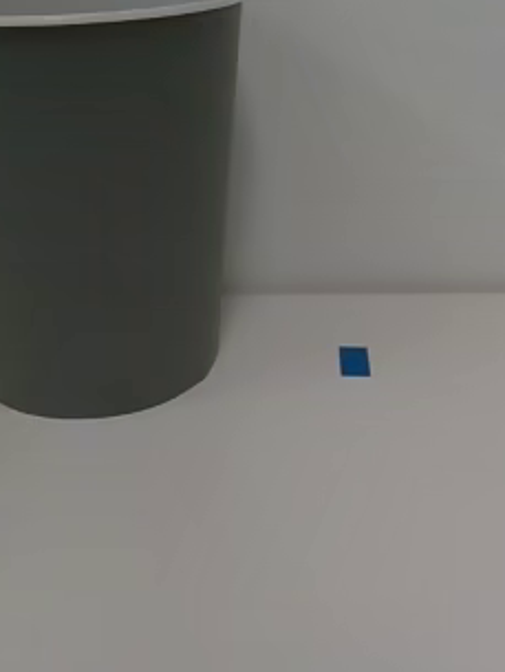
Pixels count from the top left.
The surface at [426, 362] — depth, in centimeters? 56.8 centimeters, roughly.
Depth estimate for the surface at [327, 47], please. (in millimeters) About 577 millimeters from the camera.
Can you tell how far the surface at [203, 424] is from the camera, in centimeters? 50.7 centimeters or so.
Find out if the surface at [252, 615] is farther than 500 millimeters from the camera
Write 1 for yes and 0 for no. 0
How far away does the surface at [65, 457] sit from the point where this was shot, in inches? About 18.9 inches.
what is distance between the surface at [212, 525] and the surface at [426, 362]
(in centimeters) approx 20.7 centimeters
